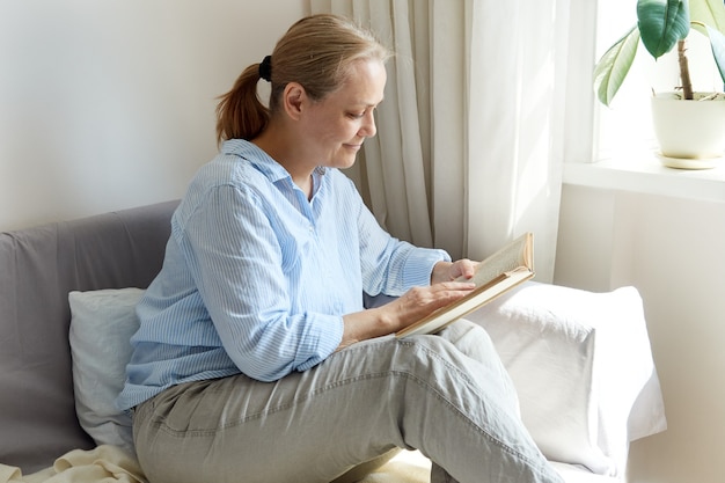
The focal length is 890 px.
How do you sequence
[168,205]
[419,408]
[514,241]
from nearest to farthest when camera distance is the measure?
[419,408] < [514,241] < [168,205]

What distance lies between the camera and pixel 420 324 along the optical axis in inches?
56.1

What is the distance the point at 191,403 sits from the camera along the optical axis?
1.48 m

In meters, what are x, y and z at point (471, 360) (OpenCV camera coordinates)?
(0.17, 0.19, 1.40)

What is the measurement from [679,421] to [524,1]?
100 cm

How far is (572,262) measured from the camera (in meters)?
2.09

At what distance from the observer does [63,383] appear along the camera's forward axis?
1.67 m

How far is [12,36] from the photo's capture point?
70.1 inches

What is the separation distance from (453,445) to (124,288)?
0.80 metres

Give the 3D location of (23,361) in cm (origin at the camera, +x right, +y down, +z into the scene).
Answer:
(-62, 22, 163)

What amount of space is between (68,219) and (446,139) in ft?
2.81

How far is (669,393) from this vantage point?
6.67 ft

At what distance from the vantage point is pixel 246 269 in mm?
1438

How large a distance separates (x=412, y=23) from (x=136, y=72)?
2.15 feet

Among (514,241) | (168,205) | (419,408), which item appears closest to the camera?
(419,408)

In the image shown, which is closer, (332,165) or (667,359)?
(332,165)

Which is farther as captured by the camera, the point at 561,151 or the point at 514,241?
the point at 561,151

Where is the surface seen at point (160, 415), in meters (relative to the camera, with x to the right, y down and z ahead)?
(-0.34, 0.29, 1.50)

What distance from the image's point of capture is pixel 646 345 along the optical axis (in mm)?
1787

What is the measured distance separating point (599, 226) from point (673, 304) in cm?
24

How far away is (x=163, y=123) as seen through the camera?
208 cm

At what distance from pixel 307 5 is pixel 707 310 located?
49.1 inches

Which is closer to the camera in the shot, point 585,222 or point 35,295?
point 35,295
